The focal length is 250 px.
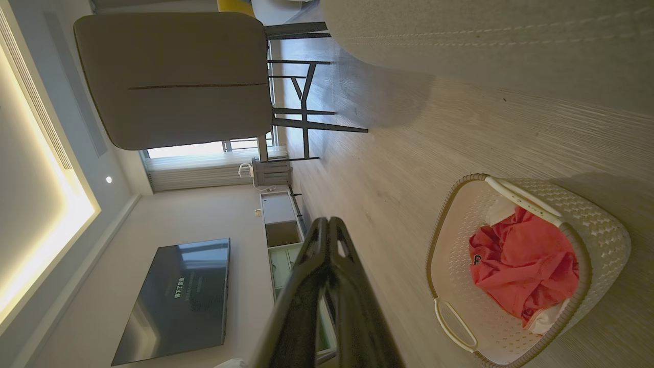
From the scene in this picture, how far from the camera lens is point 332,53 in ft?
4.61

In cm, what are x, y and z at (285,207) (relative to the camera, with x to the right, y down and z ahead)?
(-40.9, 27.1, 255.3)

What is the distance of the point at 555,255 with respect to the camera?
336mm

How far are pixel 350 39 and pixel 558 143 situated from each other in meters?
0.36

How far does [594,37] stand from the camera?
112mm

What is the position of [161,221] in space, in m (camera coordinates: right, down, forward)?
(-1.877, 0.470, 2.840)

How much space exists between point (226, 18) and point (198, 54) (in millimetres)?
149

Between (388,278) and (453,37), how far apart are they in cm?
102.3

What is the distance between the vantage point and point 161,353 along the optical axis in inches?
62.54

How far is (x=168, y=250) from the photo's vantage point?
2383mm

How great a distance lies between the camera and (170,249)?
239.3 cm

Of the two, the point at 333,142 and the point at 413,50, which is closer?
the point at 413,50

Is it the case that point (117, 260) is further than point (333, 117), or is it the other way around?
point (117, 260)

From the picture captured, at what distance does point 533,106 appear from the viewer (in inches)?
16.41

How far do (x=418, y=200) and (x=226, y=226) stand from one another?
7.884 feet

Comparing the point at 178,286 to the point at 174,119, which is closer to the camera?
the point at 174,119

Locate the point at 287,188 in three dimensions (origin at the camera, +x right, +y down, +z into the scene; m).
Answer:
(-0.473, 0.101, 3.069)

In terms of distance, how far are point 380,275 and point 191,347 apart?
1.40 m

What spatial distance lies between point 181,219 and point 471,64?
323.6cm

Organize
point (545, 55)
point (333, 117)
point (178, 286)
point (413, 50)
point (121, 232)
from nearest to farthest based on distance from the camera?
point (545, 55) → point (413, 50) → point (333, 117) → point (178, 286) → point (121, 232)

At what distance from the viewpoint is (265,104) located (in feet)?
3.05

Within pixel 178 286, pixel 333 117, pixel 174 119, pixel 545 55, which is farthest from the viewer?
pixel 178 286

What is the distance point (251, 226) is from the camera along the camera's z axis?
2.68 m
